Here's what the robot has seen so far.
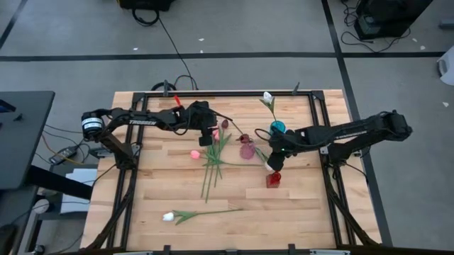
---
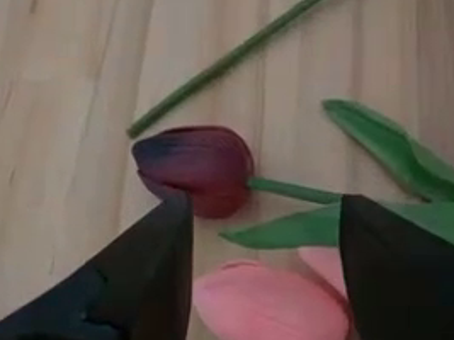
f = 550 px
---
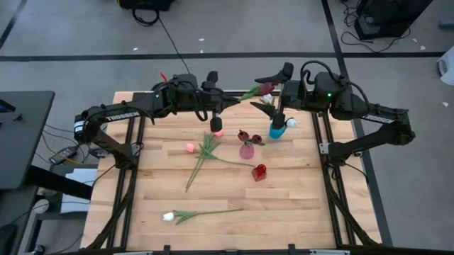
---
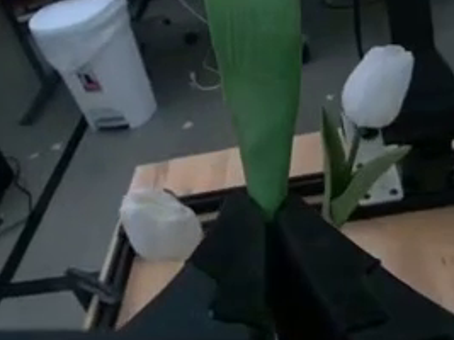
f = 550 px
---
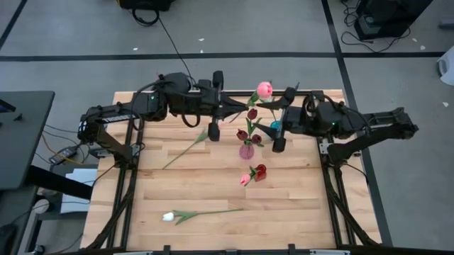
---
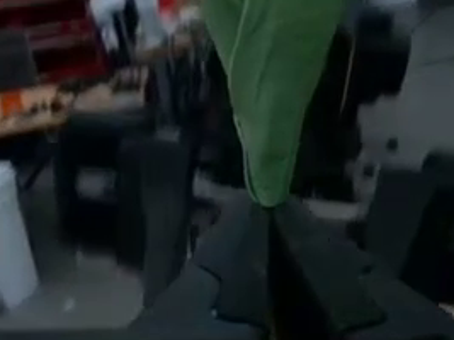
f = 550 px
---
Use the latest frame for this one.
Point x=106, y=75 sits 309.1 centimeters from the camera.
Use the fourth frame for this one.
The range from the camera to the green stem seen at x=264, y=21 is 9.4 centimeters.
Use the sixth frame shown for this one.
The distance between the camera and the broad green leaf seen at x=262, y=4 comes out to 9.9 centimeters.
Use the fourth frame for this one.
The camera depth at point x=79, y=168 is 252.4 centimeters.
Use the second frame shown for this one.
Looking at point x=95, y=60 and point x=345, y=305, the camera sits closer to point x=345, y=305.
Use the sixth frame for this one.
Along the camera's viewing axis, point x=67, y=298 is 253.0 centimeters out.
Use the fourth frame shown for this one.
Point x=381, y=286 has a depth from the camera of 7.0 centimeters.
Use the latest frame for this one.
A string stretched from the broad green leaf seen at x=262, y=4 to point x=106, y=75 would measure 311.2 centimeters.
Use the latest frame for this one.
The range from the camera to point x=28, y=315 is 246.5 centimeters.
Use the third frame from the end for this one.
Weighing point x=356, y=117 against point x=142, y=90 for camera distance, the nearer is point x=356, y=117.
